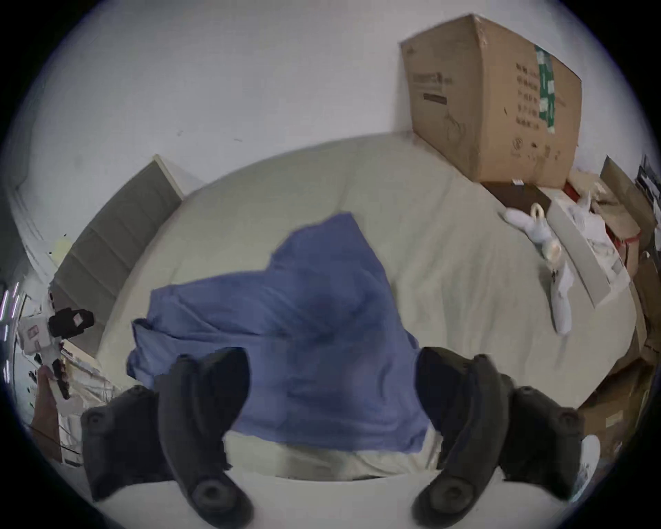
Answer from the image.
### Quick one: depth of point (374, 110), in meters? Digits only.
0.765

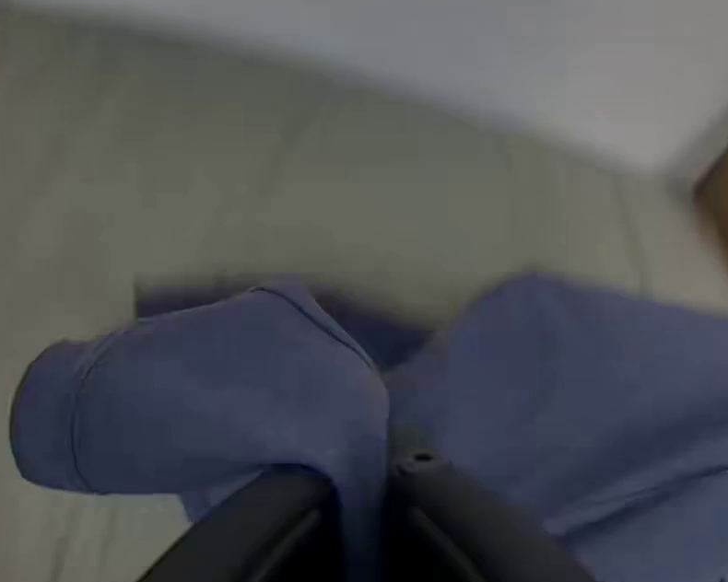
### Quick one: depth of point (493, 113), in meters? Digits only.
0.787

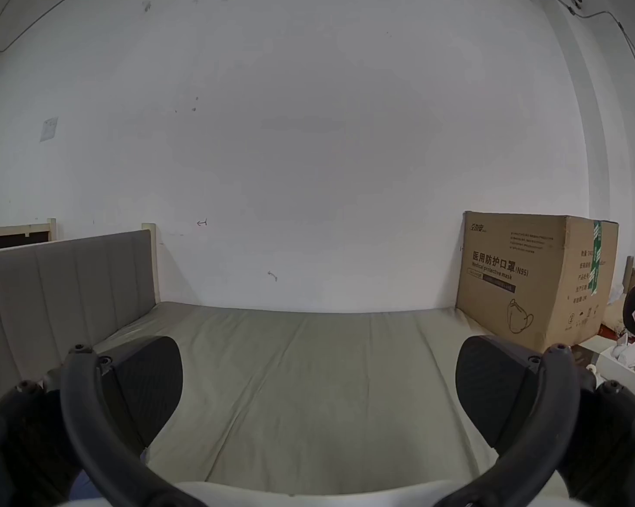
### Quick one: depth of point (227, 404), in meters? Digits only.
0.500

